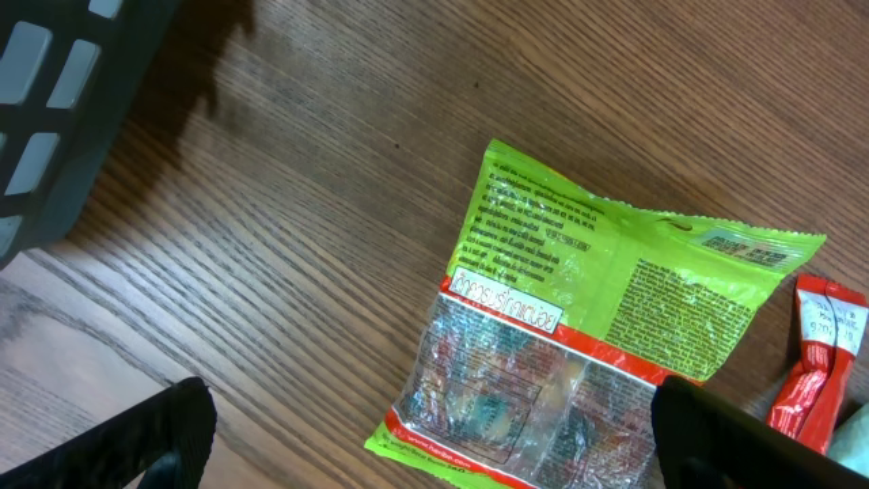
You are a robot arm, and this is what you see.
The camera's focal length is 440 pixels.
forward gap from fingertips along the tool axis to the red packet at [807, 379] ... 8.3 centimeters
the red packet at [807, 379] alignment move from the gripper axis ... 17.1 centimeters right, 7.1 centimeters down
